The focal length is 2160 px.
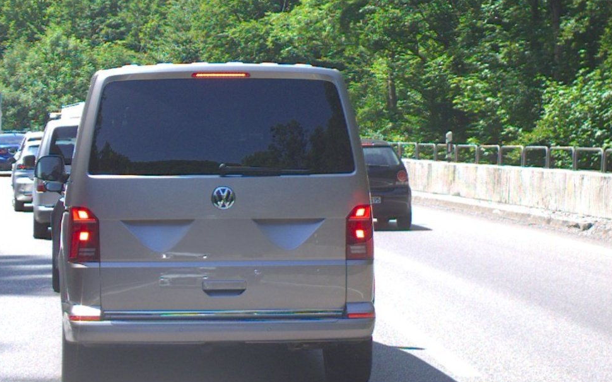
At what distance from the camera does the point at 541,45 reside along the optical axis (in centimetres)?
5690

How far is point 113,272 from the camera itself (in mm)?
11892

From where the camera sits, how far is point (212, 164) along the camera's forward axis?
1203 cm

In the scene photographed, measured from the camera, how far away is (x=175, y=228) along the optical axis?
12.0 meters

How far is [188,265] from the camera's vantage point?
1196 cm

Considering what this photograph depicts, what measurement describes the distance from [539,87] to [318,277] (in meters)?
44.9

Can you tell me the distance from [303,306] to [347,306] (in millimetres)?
253

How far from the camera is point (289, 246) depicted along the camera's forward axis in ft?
38.8

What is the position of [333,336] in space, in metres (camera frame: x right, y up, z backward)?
(0.15, -0.80, -11.96)

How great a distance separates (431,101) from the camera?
77684mm

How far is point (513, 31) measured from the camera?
191ft

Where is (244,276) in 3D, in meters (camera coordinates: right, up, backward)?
(-0.34, -0.47, -11.94)

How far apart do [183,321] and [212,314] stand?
0.17 meters

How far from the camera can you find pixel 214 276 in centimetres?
1193

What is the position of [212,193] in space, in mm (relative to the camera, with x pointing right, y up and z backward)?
(-514, -17, -11949)
